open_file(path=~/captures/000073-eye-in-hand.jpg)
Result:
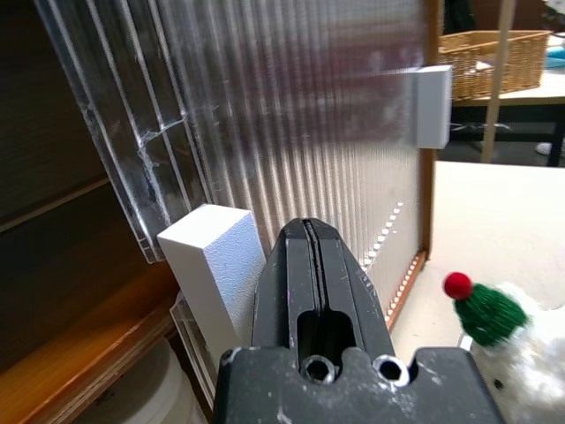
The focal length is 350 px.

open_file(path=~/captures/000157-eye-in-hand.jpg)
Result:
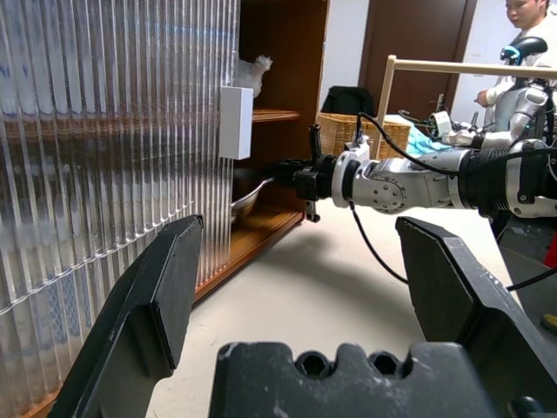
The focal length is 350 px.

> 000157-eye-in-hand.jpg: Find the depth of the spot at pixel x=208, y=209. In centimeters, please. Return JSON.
{"result_cm": 29.3}
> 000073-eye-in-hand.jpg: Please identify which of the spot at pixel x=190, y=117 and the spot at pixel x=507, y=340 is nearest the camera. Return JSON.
{"result": "spot at pixel x=190, y=117"}
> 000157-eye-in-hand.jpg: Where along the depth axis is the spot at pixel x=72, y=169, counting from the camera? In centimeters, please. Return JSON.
{"result_cm": 17.7}
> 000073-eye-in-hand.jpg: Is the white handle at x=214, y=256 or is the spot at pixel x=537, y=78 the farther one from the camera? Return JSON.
{"result": "spot at pixel x=537, y=78"}
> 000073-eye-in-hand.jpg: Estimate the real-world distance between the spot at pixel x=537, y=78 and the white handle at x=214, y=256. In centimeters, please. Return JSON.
{"result_cm": 108.9}
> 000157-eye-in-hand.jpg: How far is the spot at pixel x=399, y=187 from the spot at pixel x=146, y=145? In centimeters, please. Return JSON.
{"result_cm": 26.0}
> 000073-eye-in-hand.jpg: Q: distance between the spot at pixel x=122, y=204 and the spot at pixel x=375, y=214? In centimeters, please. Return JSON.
{"result_cm": 16.7}
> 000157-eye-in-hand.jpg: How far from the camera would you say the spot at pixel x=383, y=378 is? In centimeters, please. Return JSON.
{"result_cm": 5.5}
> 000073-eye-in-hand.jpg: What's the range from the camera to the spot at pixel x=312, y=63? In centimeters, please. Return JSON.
{"result_cm": 13.8}
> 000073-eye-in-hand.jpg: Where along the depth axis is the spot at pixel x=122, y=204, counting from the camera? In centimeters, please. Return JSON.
{"result_cm": 8.5}
